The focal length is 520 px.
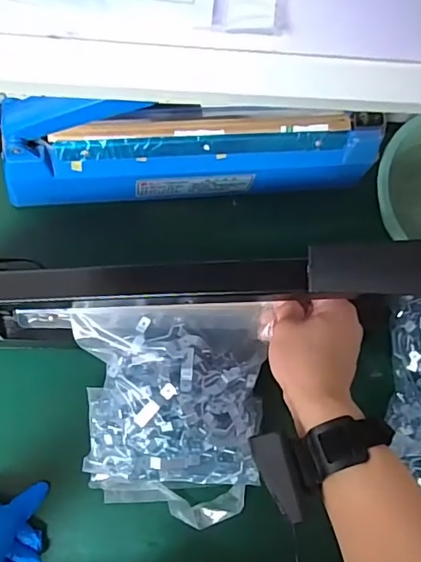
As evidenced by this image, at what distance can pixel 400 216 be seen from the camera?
0.684 meters

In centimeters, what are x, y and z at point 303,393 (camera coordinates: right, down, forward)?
(7.1, 8.6, 38.8)

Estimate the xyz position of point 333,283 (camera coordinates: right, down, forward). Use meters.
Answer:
(0.096, 0.003, 0.410)

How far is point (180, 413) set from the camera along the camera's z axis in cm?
44.7

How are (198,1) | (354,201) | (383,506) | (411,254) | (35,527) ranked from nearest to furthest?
(198,1) → (383,506) → (411,254) → (35,527) → (354,201)

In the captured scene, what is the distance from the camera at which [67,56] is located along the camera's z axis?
210mm

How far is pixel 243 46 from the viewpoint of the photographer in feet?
0.466

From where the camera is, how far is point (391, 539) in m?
0.324

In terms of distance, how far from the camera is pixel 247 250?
0.629m

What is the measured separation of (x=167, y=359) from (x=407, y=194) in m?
0.405

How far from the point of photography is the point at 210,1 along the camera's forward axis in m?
0.144

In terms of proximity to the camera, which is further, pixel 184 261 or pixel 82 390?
pixel 184 261

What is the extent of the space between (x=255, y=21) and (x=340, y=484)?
0.314 metres

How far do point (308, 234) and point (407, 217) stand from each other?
152mm

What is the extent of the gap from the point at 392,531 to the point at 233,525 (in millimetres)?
238

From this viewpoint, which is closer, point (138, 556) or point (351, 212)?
point (138, 556)

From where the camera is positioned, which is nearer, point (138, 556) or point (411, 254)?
point (411, 254)

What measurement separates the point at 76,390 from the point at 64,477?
9.4 cm

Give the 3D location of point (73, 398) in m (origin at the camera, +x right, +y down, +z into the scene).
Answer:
(-0.145, 0.125, 0.529)

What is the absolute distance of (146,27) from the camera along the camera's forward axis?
0.458 ft

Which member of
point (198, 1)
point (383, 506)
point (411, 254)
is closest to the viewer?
point (198, 1)

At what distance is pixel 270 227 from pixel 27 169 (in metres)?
0.277

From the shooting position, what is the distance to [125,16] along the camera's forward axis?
13.9 centimetres
